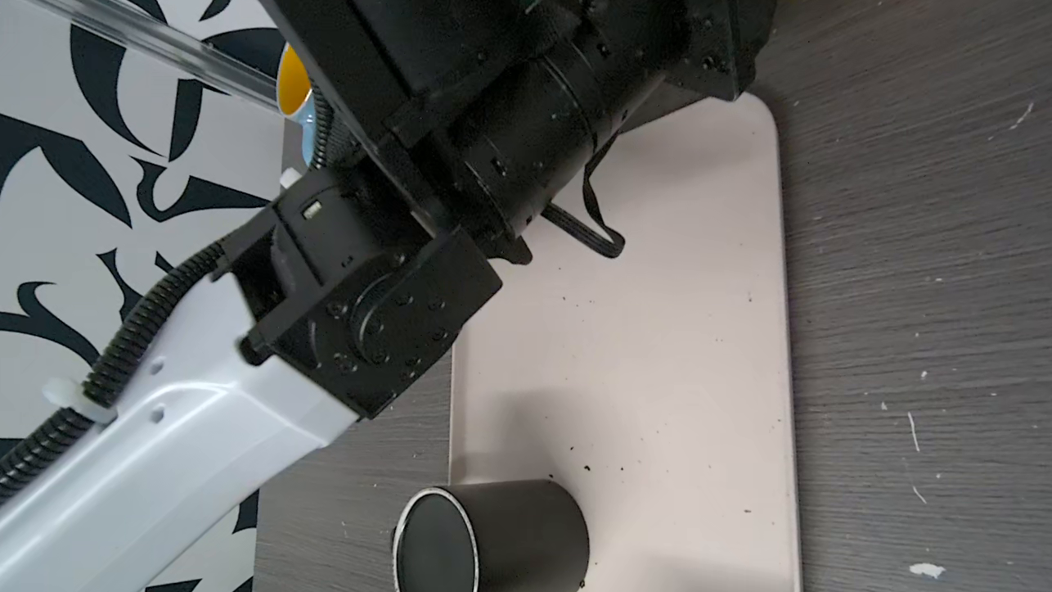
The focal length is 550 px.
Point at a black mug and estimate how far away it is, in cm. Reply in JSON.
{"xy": [489, 544], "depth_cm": 30.4}
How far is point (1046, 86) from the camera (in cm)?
23.6
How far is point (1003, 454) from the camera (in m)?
0.232
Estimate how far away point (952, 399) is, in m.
0.245
